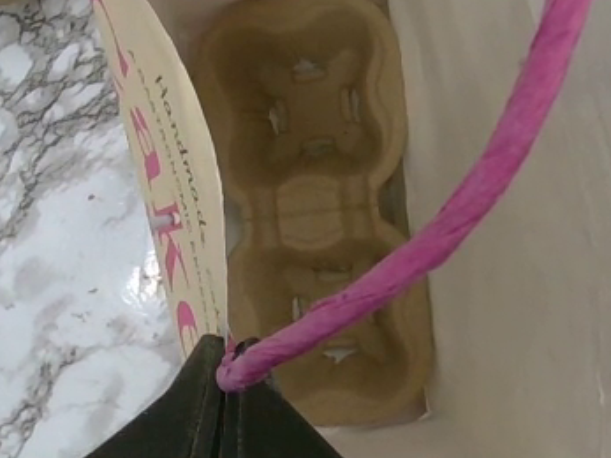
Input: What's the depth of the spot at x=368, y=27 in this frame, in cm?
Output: That's 31.5 centimetres.
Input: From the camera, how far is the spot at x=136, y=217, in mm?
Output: 404 millimetres, roughly.
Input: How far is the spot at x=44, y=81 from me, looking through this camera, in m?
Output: About 0.398 metres from the camera.
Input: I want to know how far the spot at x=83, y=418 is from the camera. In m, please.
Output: I'd estimate 0.416 metres.
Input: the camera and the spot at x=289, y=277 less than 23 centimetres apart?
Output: no
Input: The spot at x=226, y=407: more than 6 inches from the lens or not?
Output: no
